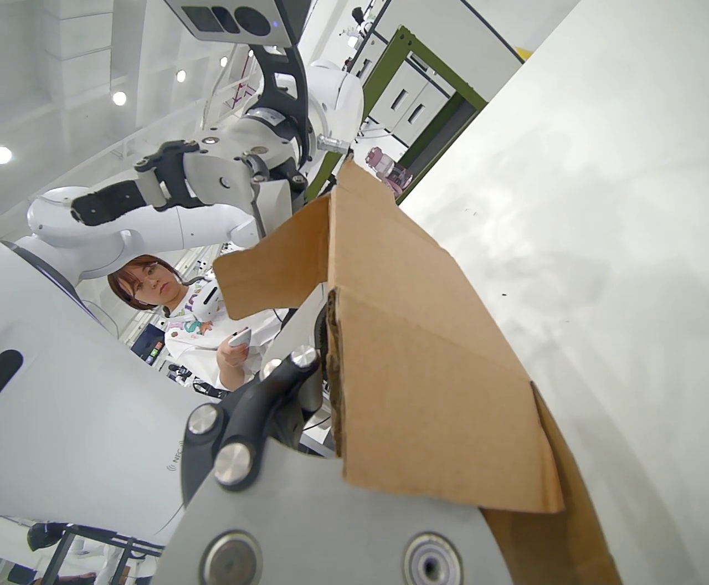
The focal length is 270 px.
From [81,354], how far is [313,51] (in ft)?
17.823

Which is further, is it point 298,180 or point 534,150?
point 534,150

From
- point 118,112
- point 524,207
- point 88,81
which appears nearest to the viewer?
point 524,207

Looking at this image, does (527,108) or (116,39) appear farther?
(116,39)

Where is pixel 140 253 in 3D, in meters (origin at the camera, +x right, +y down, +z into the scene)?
(-0.363, -0.042, 0.432)

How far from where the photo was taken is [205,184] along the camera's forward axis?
180 millimetres

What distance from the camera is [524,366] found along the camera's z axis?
20.3 cm

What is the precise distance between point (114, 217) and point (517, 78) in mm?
499

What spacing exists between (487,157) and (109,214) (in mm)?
411

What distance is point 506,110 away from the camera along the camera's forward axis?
353 mm

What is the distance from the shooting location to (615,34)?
233 millimetres

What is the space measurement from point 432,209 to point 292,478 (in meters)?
0.434

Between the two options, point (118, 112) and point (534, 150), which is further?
point (118, 112)

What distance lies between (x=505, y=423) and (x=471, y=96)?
2.534 ft

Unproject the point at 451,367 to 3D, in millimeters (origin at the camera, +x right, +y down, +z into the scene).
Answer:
(28, 26, 75)

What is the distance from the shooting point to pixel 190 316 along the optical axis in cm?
84.0

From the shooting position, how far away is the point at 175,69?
396.9 cm

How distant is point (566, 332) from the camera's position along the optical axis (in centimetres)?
18.7

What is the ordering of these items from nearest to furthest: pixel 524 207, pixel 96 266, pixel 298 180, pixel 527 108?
1. pixel 298 180
2. pixel 524 207
3. pixel 527 108
4. pixel 96 266

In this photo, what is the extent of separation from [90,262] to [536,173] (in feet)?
2.010

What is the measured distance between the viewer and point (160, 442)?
0.334 meters

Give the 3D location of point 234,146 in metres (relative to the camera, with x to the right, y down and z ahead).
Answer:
(-0.079, -0.088, 0.172)

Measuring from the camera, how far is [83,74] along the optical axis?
296.3cm
